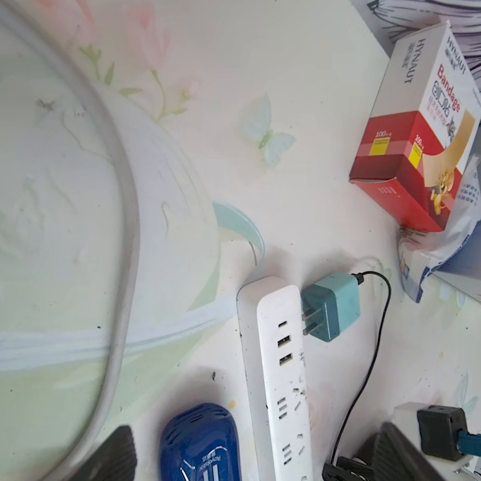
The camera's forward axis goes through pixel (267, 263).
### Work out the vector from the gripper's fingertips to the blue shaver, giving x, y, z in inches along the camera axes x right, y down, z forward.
-1.4, 2.7, 4.3

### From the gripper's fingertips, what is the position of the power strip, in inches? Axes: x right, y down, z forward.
0.5, 1.4, 5.8

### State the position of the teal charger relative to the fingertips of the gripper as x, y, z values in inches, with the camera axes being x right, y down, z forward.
2.3, -0.6, 6.7

